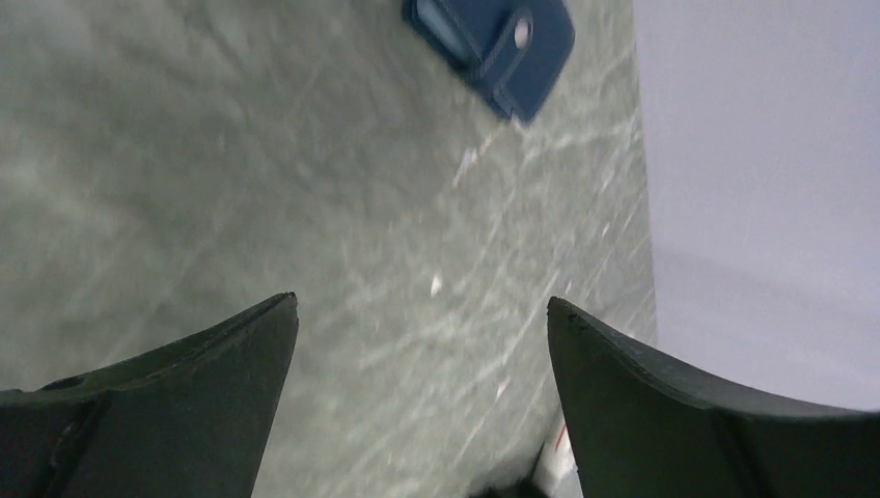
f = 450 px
Which side would I find the card holder at (x=502, y=40) on relative to my fingers, left or right?

Right

How much does the wrist need to advance for the fingertips to be even with the card holder at (x=502, y=40) in m?

0.135 meters

